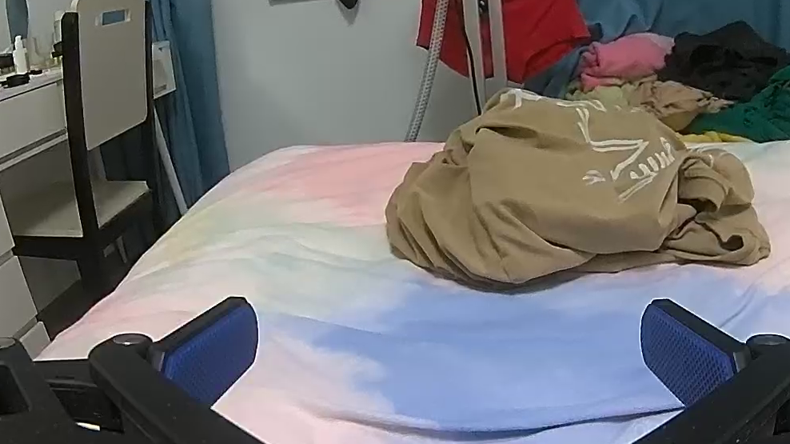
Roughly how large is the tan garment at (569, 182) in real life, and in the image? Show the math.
True size ≈ 31.3 cm
Opposite edges: (391, 199), (743, 166)
Size in pixels = √((743 - 391)² + (199 - 166)²) = 354 px
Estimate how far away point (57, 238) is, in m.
1.21
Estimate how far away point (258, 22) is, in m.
1.86
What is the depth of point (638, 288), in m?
0.43
